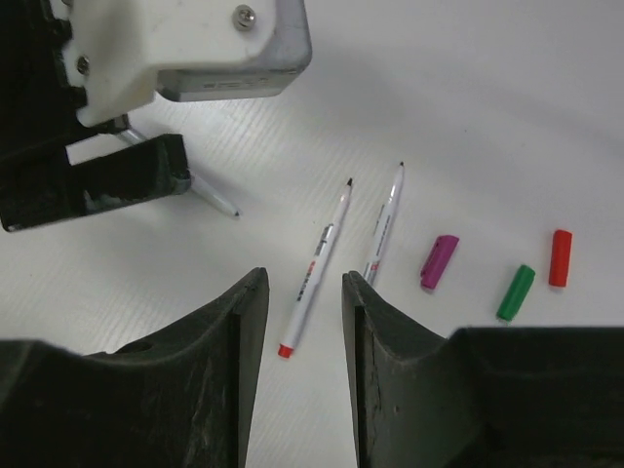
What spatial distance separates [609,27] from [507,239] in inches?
8.13

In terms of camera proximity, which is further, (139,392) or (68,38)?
(68,38)

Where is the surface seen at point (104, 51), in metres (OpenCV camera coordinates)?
(-0.060, -0.051, 0.107)

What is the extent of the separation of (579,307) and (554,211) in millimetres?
75

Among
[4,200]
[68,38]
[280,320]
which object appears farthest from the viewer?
[280,320]

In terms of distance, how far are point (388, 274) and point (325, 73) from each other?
0.16 m

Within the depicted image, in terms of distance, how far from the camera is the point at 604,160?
0.30 metres

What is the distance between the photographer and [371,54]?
0.30 metres

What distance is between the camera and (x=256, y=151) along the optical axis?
0.924 feet

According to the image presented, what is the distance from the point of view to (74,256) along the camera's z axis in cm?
26.3

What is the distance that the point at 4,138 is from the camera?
0.13 metres

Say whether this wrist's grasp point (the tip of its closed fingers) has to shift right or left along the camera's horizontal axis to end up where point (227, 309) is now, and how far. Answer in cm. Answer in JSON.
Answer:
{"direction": "left", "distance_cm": 2.1}

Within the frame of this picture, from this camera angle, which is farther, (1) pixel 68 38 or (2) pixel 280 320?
(2) pixel 280 320

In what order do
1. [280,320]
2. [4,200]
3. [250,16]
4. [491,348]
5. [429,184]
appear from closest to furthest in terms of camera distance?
1. [491,348]
2. [250,16]
3. [4,200]
4. [280,320]
5. [429,184]

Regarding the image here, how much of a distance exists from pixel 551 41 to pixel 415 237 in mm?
204

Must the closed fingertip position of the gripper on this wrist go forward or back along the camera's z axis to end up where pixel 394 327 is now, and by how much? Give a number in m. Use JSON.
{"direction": "back", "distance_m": 0.063}

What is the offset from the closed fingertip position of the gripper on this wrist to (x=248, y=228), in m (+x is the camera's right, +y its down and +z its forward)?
(-0.048, -0.019, 0.124)

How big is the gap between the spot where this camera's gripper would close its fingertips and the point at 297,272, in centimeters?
12.4

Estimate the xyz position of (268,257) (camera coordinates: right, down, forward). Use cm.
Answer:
(-3.6, 1.9, 27.2)

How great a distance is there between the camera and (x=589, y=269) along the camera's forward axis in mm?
290

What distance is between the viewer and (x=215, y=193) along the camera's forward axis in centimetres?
27.5

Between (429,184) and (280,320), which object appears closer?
(280,320)

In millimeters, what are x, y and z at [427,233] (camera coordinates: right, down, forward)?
(80, 2, 283)

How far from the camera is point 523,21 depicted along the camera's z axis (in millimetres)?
313

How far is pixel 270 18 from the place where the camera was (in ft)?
0.31

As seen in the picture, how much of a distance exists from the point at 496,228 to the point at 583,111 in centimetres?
12.5

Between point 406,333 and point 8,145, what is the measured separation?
14.5cm
